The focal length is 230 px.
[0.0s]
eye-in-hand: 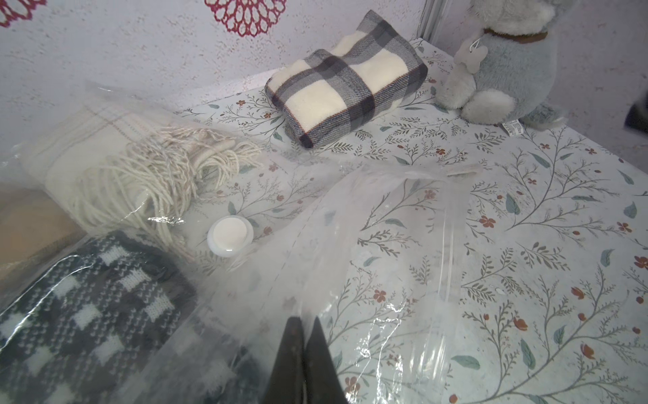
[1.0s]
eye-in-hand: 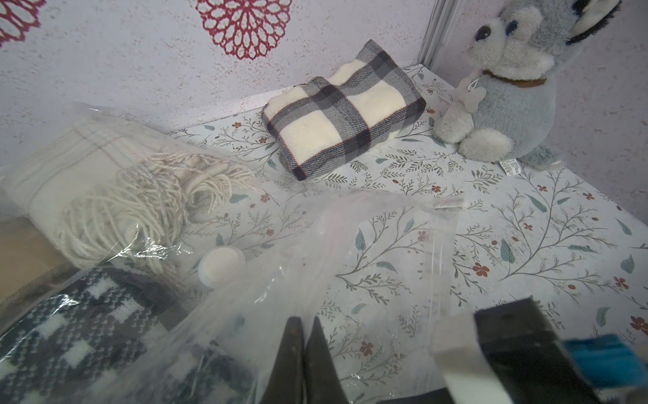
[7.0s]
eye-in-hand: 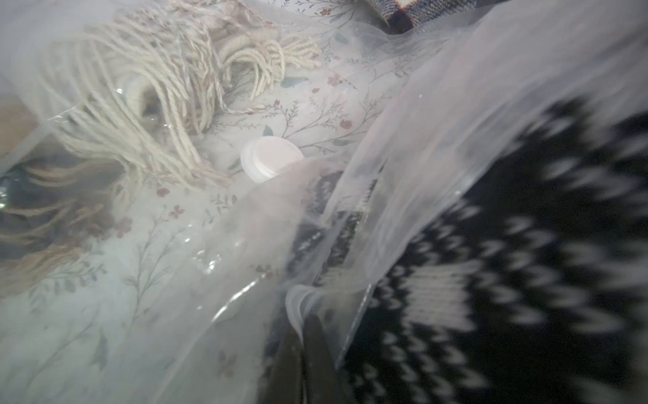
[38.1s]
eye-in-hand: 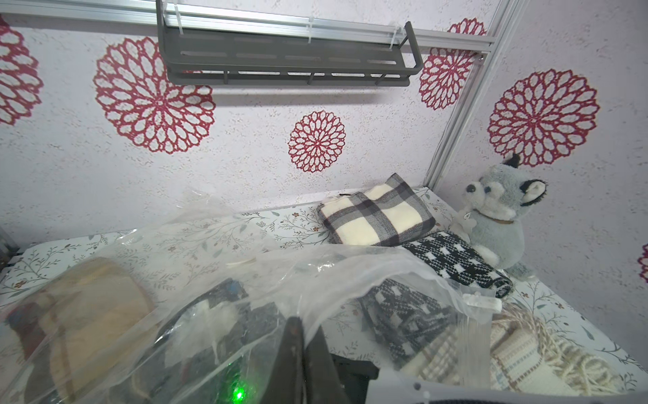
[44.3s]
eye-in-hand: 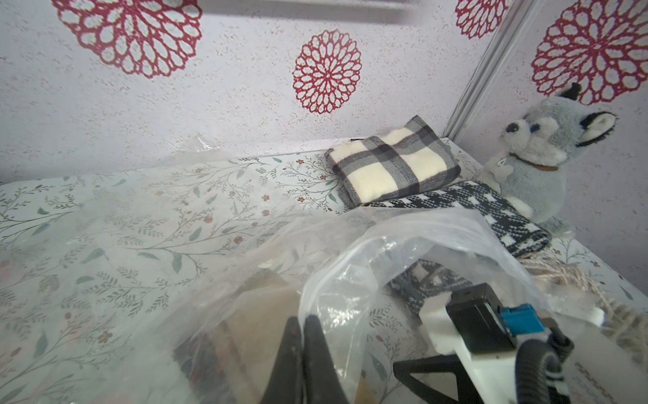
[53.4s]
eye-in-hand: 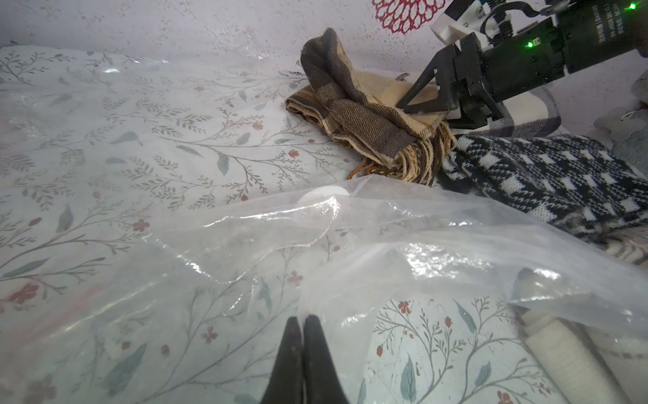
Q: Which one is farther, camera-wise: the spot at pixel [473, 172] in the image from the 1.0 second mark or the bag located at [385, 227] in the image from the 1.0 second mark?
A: the spot at pixel [473, 172] in the image from the 1.0 second mark
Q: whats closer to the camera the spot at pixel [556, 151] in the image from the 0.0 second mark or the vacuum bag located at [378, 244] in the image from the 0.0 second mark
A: the vacuum bag located at [378, 244] in the image from the 0.0 second mark
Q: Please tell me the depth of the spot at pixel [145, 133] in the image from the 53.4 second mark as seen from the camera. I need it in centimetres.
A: 29.6 centimeters
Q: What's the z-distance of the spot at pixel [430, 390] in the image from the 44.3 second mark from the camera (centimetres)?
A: 21.4 centimeters
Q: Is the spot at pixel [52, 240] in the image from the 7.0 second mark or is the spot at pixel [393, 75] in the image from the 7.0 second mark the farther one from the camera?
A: the spot at pixel [393, 75] in the image from the 7.0 second mark
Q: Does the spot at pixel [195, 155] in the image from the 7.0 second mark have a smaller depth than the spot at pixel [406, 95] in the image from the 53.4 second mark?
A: yes
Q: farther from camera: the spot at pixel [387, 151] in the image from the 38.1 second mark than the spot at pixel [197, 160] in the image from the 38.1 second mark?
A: yes
